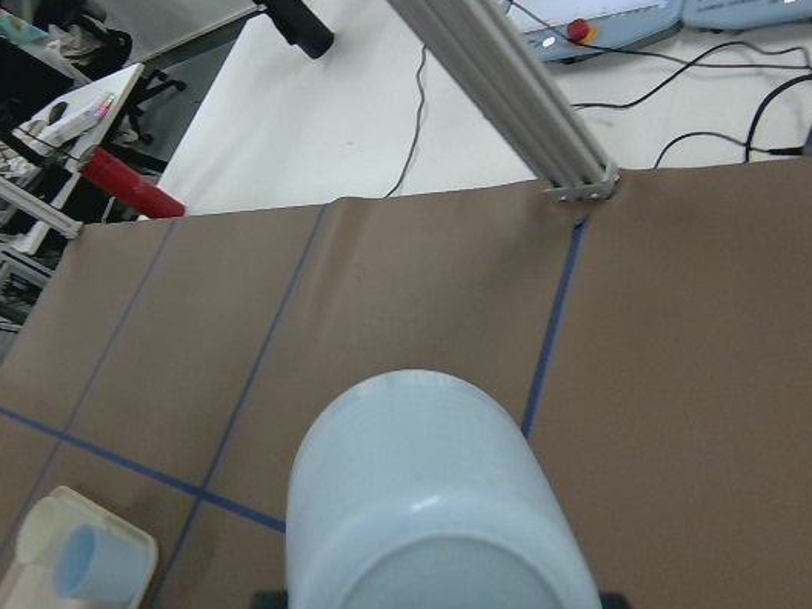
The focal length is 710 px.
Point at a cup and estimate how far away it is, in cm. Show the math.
Position in the image: (100, 566)
Edge pixels: (57, 559), (146, 569)
Size in the image = √((146 − 57)² + (569 − 559)²) = 90 px
Actual size ≈ 9.8 cm
Depth = focal length × actual size / size in the image = 710 × 9.8 / 90 = 77.3 cm
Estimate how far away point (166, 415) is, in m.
0.960
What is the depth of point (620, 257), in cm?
63.6
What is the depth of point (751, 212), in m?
0.579
